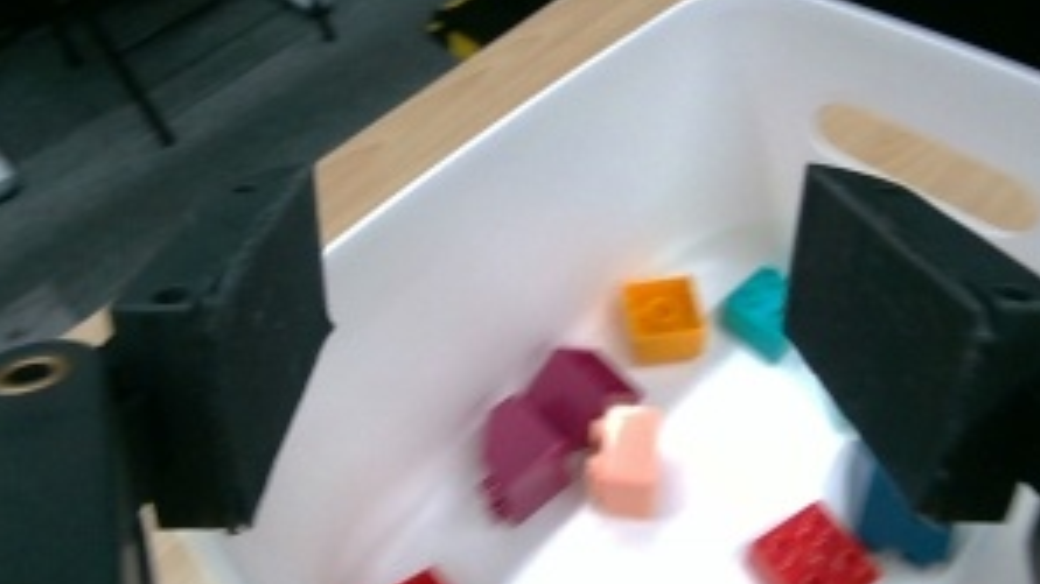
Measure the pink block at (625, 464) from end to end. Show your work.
Physical span ≈ 4.4 cm
Endpoints: (625, 407), (625, 519)
Span in pixels = 519 - 407 = 112 px
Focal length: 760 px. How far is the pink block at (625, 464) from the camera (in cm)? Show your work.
Depth = focal length × physical span / span in pixels = 760 × 4.4 / 112 = 29.9 cm
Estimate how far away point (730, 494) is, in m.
0.303
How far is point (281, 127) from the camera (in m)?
1.566
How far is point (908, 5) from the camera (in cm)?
105.2
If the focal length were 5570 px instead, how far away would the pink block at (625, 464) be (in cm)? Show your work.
Depth = focal length × physical span / span in pixels = 5570 × 4.4 / 112 = 218.8 cm
